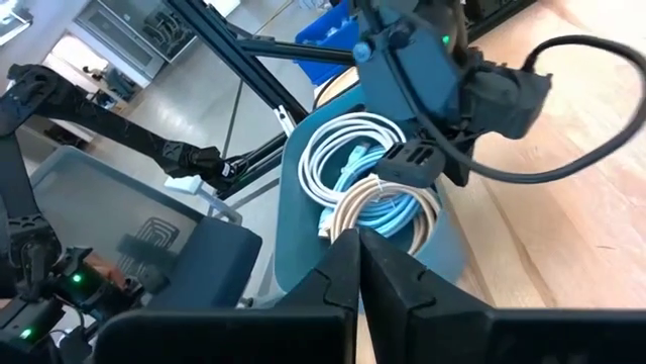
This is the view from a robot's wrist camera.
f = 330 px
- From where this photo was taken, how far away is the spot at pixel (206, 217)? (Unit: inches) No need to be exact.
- About 55 in from the camera.
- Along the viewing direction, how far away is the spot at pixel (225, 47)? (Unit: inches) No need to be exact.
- Close to 20 in.
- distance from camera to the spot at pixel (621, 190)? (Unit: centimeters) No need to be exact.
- Somewhere near 30 cm.
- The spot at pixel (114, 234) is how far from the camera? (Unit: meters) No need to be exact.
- I'd estimate 1.21 m.
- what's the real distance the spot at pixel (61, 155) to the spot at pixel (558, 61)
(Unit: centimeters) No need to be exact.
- Around 140 cm, point to point.
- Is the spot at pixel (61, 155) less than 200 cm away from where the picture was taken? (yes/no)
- yes
